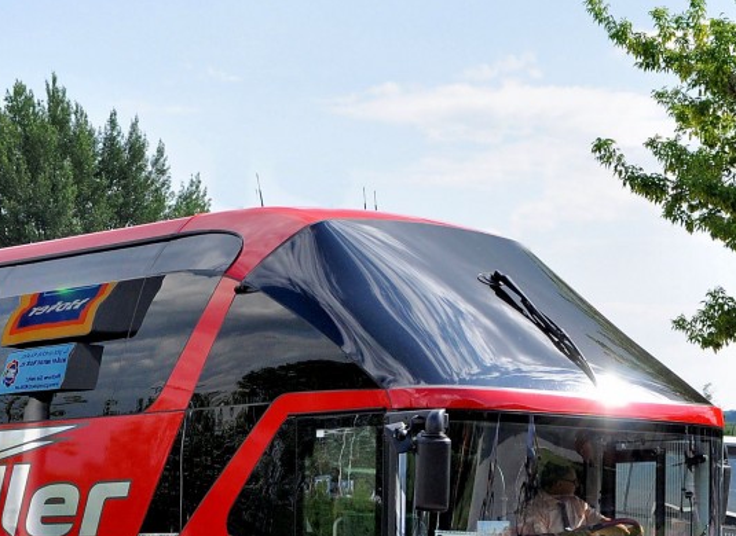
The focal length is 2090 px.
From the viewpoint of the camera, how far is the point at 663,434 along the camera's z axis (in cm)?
1326

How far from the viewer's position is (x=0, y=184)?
195 ft

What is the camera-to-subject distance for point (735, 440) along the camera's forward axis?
28569 millimetres

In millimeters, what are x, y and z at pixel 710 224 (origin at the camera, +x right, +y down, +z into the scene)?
(4029, -508, 24613)

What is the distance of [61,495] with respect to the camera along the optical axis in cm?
1477

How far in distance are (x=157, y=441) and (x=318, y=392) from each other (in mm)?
1572

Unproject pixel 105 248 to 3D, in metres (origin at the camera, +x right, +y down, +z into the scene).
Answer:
(-1.92, -0.15, 15.23)

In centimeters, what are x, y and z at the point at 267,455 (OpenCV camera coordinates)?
(-64, 119, 1318)

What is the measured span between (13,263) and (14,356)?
101cm

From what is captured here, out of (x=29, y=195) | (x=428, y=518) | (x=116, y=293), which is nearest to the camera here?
(x=428, y=518)

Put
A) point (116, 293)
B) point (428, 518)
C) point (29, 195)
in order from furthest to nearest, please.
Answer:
point (29, 195)
point (116, 293)
point (428, 518)

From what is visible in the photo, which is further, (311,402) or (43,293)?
(43,293)

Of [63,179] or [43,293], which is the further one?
[63,179]

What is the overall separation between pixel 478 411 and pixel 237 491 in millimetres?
1844

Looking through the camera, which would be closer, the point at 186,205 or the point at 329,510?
the point at 329,510

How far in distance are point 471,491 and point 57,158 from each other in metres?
49.1

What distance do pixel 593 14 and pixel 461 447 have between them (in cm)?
1517

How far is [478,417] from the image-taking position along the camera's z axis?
12.4m

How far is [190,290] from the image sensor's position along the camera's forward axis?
46.2ft

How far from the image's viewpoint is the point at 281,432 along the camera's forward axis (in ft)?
43.1

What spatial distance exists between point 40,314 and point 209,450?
2413 mm

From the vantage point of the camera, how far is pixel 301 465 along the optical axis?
13.0 m

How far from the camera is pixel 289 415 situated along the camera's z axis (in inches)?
516
